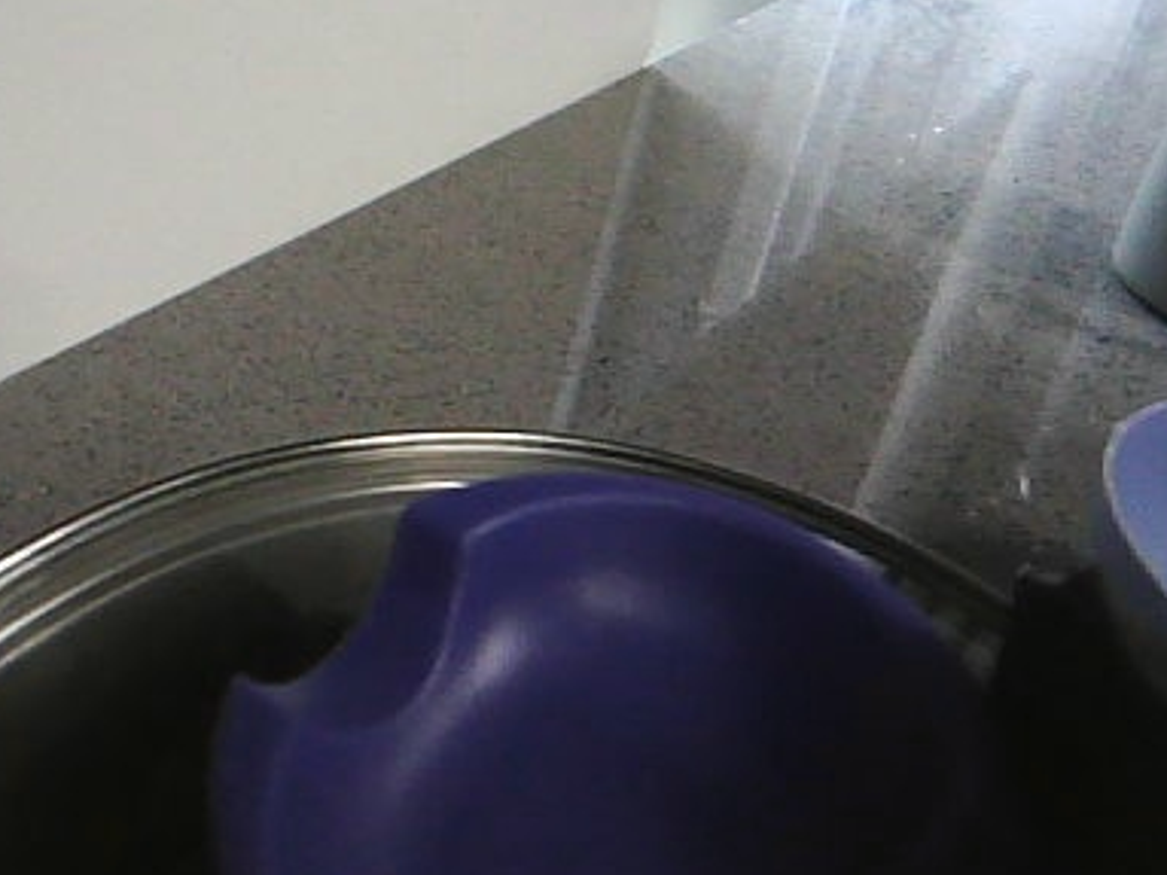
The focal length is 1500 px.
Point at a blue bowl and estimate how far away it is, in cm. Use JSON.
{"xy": [638, 769], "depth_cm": 10.4}
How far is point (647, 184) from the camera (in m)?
0.62
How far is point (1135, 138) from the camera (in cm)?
77.4
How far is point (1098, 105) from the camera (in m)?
0.80
